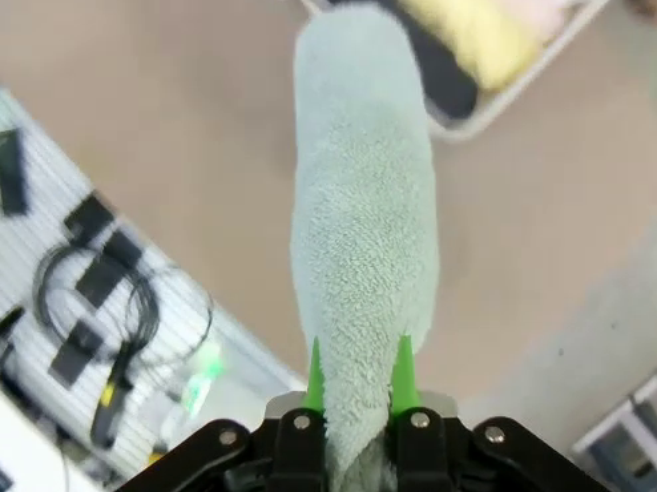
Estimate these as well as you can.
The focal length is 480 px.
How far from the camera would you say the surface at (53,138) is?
Roughly 0.548 metres.

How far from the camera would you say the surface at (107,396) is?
Roughly 0.767 metres.

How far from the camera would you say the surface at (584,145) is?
Roughly 0.541 metres.

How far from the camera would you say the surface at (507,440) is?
Roughly 0.094 metres.

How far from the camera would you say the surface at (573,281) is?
Roughly 0.595 metres.

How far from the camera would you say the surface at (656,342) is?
Roughly 1.630 metres.

